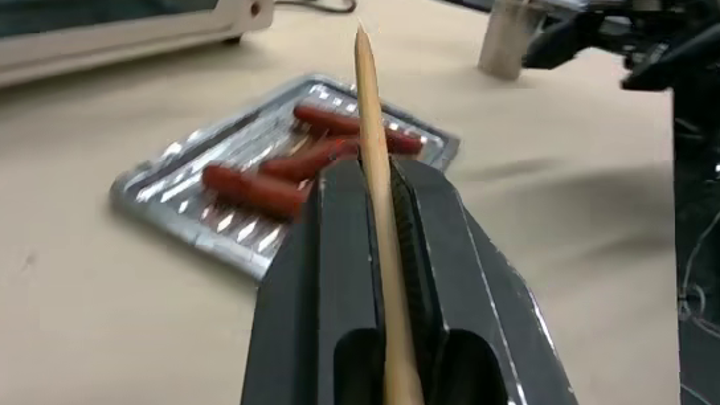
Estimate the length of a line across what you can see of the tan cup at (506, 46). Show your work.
True size ~ 8.2 cm
Opposite edges: (496, 77), (521, 2)
Size in pixels = sqrt((521 - 496)**2 + (77 - 2)**2) = 79 px
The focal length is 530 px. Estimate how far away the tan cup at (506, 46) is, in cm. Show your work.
Depth = focal length * true size / size in pixels = 530 * 8.2 / 79 = 55.0 cm
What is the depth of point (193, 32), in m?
0.413
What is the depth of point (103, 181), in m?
0.281
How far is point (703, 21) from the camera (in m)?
0.315
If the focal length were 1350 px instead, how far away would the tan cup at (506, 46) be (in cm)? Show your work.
Depth = focal length * true size / size in pixels = 1350 * 8.2 / 79 = 140.1 cm
